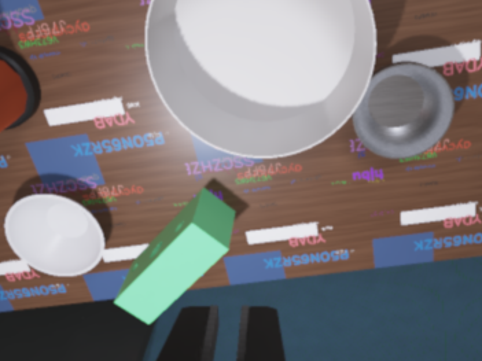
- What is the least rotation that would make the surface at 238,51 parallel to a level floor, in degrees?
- roughly 0 deg
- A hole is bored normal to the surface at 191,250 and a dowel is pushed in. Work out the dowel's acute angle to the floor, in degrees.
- roughly 90 deg
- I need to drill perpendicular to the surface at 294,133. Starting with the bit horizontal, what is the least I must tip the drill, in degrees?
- roughly 5 deg
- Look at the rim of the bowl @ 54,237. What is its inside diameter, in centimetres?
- roughly 10.9cm
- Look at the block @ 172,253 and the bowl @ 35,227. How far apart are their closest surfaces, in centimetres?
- roughly 3.9cm
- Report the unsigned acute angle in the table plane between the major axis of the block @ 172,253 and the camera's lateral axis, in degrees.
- roughly 50 deg
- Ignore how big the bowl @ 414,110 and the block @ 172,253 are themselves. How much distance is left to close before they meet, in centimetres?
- roughly 18.0cm
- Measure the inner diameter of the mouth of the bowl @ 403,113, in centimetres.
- roughly 9.8cm
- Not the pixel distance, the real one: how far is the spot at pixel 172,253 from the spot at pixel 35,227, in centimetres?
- roughly 19.7cm
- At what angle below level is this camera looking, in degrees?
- roughly 62 deg
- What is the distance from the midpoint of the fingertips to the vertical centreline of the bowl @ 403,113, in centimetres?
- roughly 15.8cm
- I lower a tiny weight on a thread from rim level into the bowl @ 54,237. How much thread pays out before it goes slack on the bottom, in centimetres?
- roughly 3.6cm
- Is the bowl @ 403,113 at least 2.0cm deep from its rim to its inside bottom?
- yep
